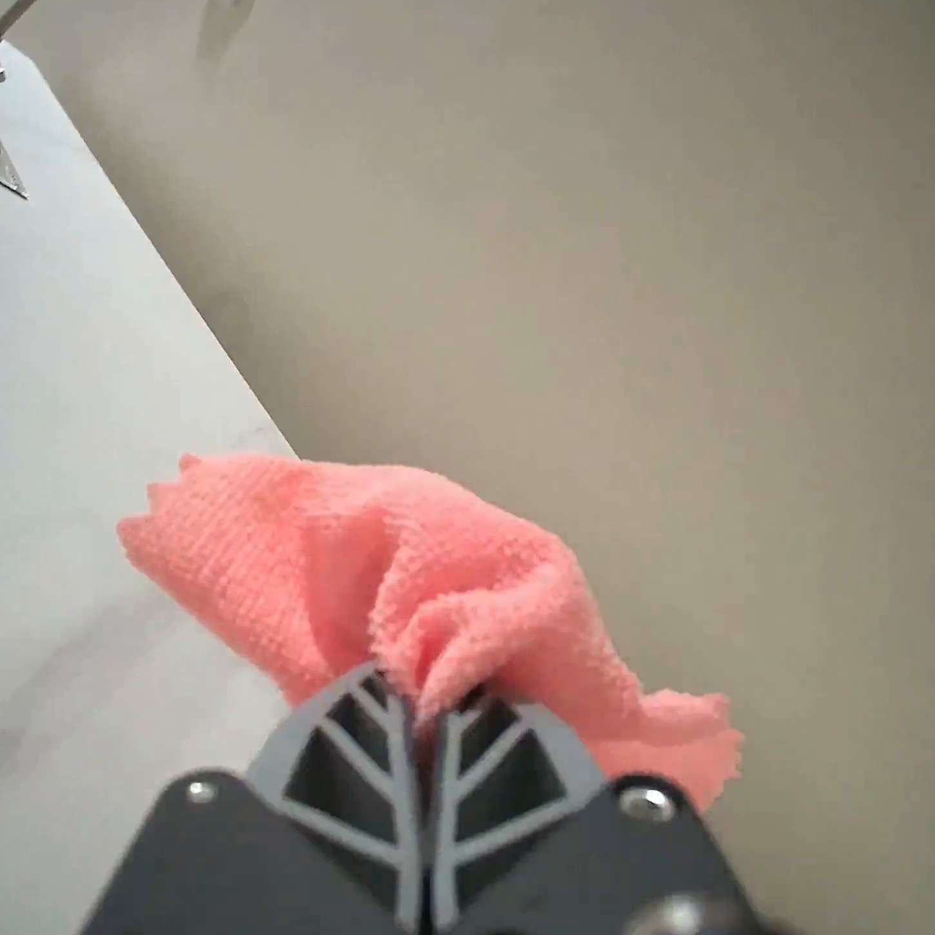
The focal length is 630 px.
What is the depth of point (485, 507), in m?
0.119
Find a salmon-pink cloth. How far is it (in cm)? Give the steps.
Pixel: (326, 569)
Opposite edges: (414, 701), (467, 490)
Apparent size = sqrt((467 - 414)^2 + (701 - 490)^2) = 218 px
Real size: about 4.0 cm
Depth = focal length * real size / apparent size = 630 * 4.0 / 218 = 11.6 cm
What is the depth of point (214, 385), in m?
0.701
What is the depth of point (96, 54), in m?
1.130
